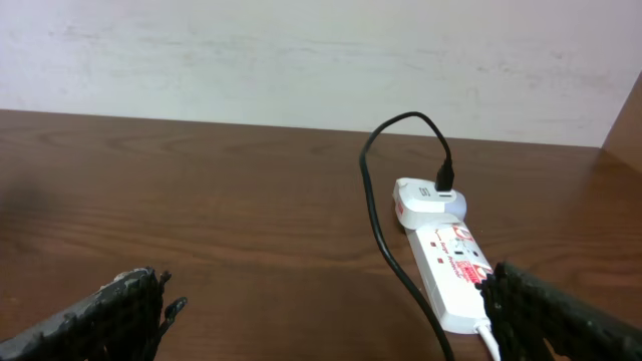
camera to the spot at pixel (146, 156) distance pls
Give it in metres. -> Around 0.495m
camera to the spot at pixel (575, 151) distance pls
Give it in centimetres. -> Around 62.4cm
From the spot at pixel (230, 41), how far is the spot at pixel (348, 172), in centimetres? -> Around 29.8cm
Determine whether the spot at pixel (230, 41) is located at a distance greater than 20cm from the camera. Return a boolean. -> True
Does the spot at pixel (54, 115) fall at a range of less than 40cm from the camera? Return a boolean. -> False
